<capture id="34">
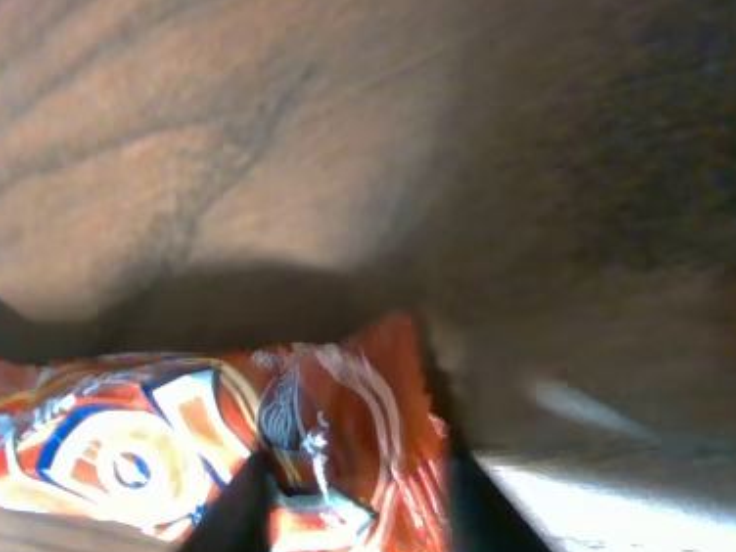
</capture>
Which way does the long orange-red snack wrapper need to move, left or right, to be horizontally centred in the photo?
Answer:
right
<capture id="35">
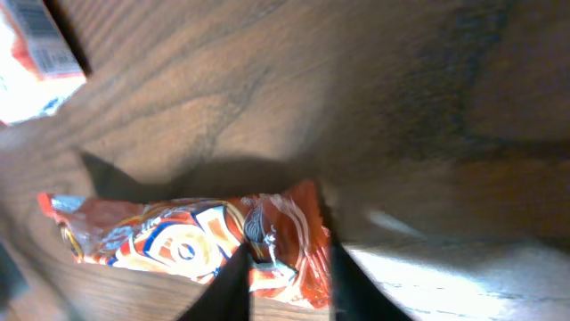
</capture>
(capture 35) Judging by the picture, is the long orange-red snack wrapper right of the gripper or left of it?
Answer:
left
